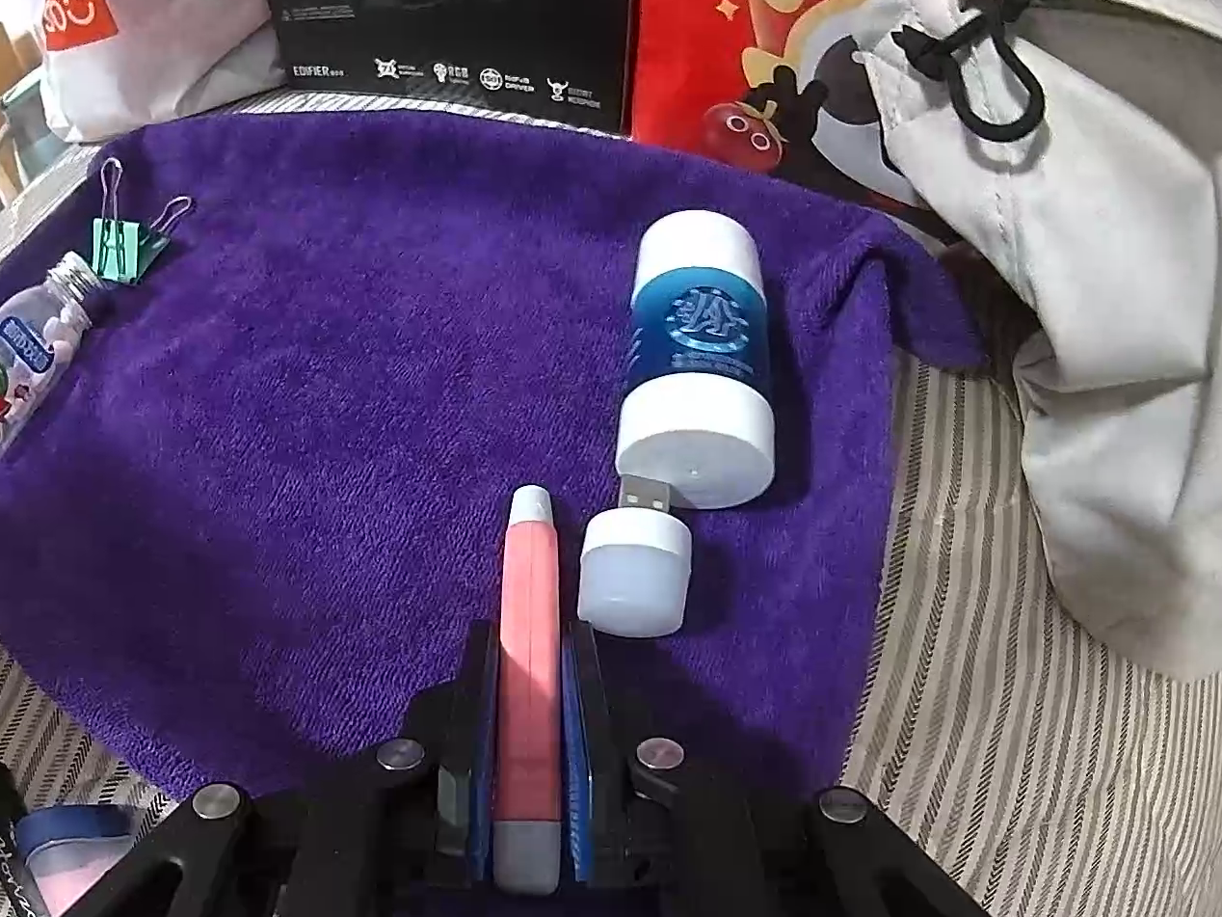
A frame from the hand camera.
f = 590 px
1. Cutting away the image from the bottom up, is the pink tube gone before the blue-and-white bottle at (702, 353)?
Yes.
2. Suppose a haze effect is added that grows stronger toward the bottom of the picture; which of the pink tube or the blue-and-white bottle at (702, 353) looks hazier?
The pink tube.
